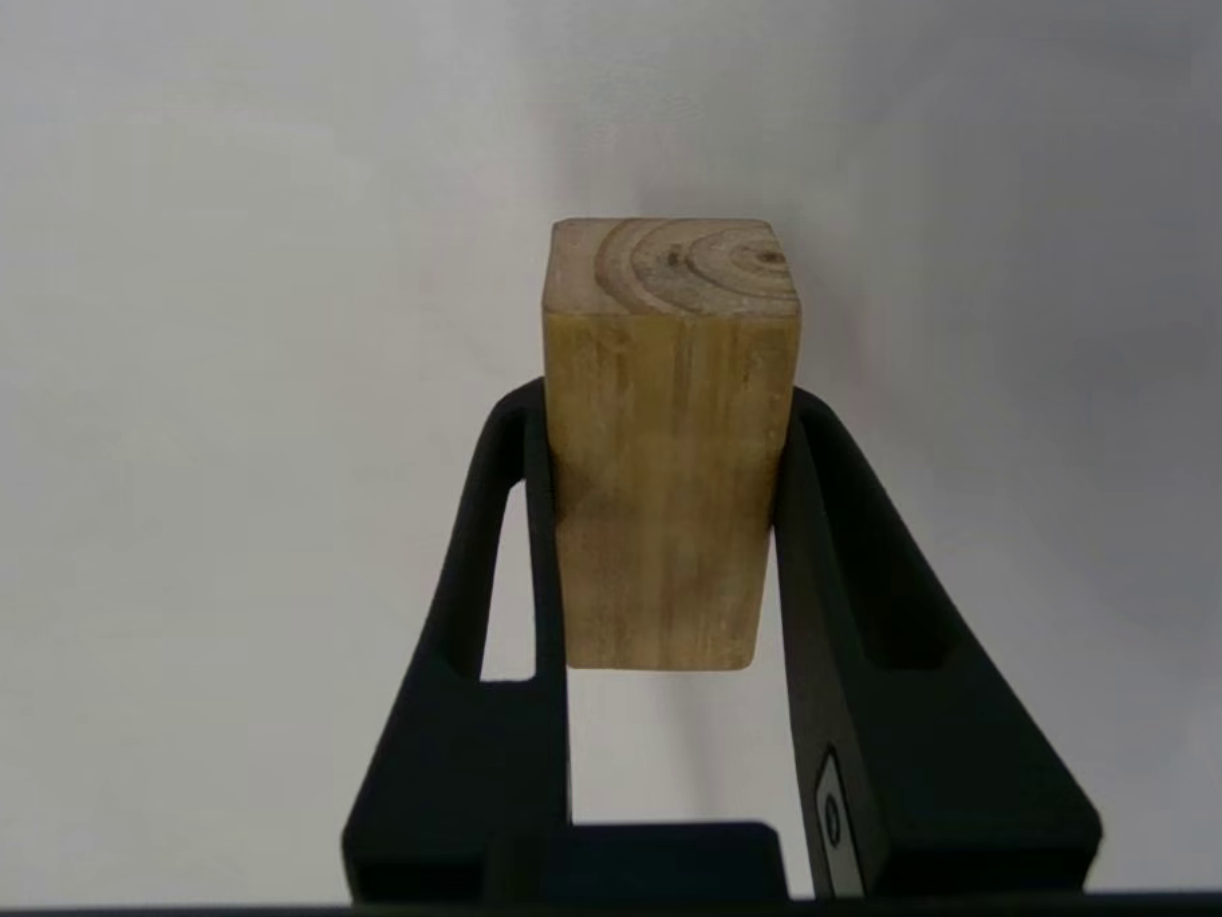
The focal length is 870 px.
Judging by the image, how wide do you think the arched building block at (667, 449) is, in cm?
2.9 cm
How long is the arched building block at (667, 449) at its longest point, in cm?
6.4 cm
